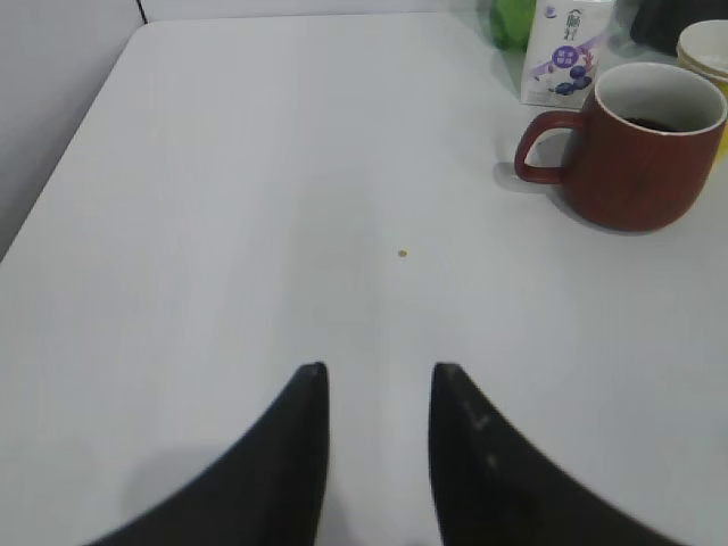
The spot at (474, 366) or the spot at (340, 145), which one's closer? Answer in JSON.
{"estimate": "spot at (474, 366)"}

Compare the spot at (513, 239) with the spot at (30, 373): which one is closer to the camera? Answer in JSON.
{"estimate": "spot at (30, 373)"}

Where along the depth axis is the spot at (470, 371), counting from the camera (cm)? Answer in JSON.
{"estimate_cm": 31.4}

Where along the depth axis is the spot at (346, 82), counting from the camera (cm)? Answer in JSON.
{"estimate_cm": 52.2}

How far does the camera sit from the spot at (653, 526) (cm)? Answer in JSON.
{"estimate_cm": 25.8}

If you measured straight from the spot at (340, 145) to the spot at (474, 366) with a ruler, what would you get (cm)? Answer in JSON.
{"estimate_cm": 22.4}

